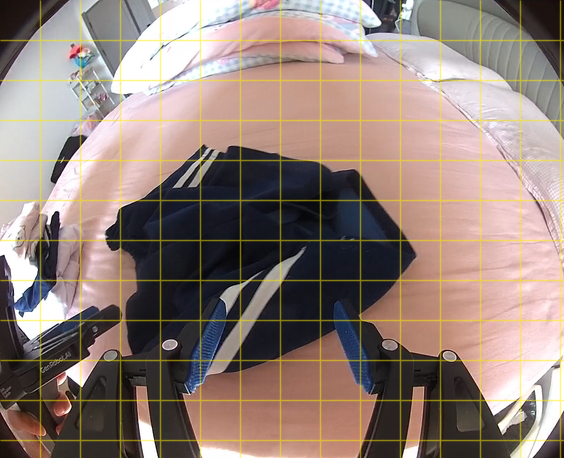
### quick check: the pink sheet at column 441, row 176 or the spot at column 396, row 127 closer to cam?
The pink sheet at column 441, row 176.

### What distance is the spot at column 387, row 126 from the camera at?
27.6cm.

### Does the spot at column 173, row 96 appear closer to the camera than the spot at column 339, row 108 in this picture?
No.

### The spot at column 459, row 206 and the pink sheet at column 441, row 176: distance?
4.9cm.

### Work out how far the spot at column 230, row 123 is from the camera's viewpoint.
35.2cm.

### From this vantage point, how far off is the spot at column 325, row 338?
16.1cm.

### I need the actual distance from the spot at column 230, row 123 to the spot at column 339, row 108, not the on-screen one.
20.3cm.

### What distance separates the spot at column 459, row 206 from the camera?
18.9cm.

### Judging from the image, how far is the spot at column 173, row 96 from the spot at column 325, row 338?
84.3cm.

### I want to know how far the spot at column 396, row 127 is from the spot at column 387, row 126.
1.7cm.

